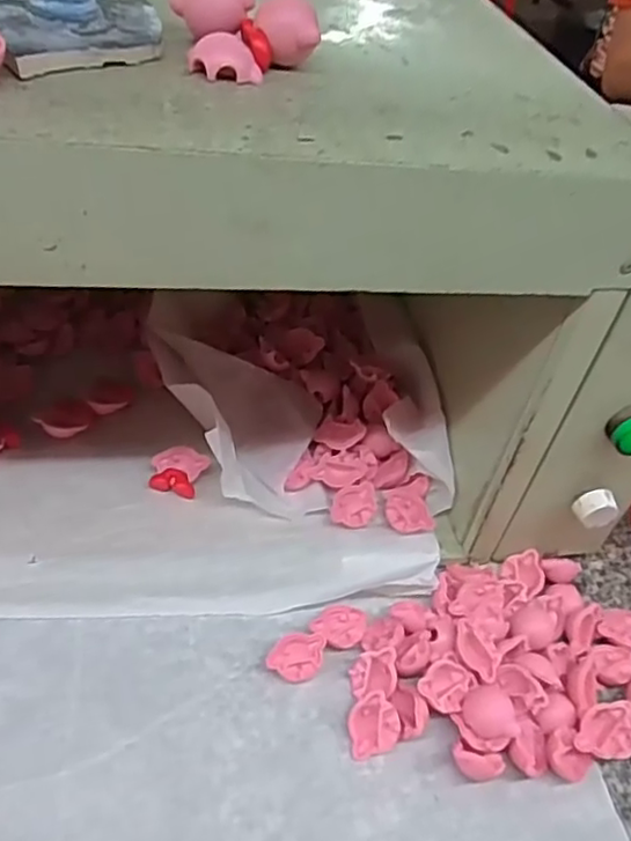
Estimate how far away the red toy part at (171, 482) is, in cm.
49.1
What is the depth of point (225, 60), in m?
0.300
